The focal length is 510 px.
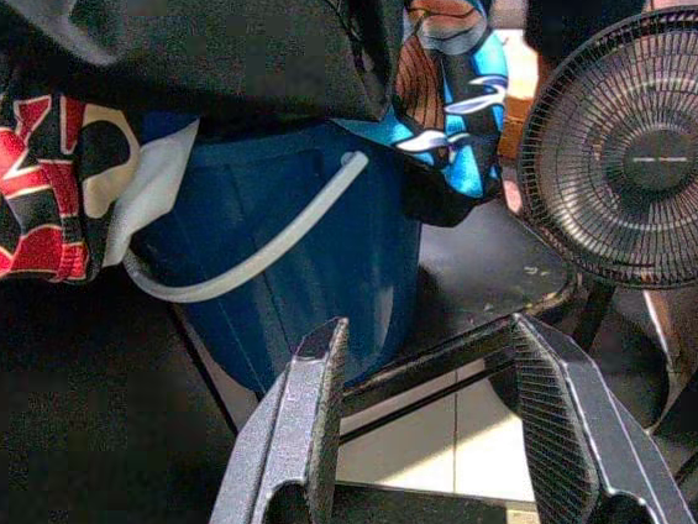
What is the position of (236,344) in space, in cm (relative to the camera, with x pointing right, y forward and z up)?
(-9.6, 44.1, -7.1)

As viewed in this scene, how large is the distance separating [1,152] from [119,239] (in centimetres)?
6.4

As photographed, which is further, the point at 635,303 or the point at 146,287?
the point at 635,303

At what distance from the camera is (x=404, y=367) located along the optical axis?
51.2 cm

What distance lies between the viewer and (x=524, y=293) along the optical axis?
1.825ft

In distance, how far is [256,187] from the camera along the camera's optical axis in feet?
0.992

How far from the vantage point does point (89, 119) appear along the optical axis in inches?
9.07

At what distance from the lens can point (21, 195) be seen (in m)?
0.227

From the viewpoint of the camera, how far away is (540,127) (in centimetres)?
64.3

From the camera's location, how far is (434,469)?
0.820m

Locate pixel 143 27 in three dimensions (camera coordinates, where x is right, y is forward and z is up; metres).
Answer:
(-0.066, 0.167, 0.075)

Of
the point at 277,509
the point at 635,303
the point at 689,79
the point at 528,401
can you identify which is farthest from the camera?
the point at 635,303

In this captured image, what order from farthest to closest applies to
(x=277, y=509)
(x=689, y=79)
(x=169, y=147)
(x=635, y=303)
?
(x=635, y=303), (x=689, y=79), (x=169, y=147), (x=277, y=509)

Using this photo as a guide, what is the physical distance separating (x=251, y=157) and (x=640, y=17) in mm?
536

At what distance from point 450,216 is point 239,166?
0.150m

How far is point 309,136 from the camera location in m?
0.277

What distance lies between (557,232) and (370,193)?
43.4cm

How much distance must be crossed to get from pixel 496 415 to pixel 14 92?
0.833m

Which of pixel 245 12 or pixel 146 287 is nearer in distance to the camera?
pixel 245 12

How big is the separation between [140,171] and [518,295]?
0.425 meters

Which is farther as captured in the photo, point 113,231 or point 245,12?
point 113,231

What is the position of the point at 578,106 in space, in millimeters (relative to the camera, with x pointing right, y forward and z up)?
(286, 624, 193)

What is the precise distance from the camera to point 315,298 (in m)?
0.395
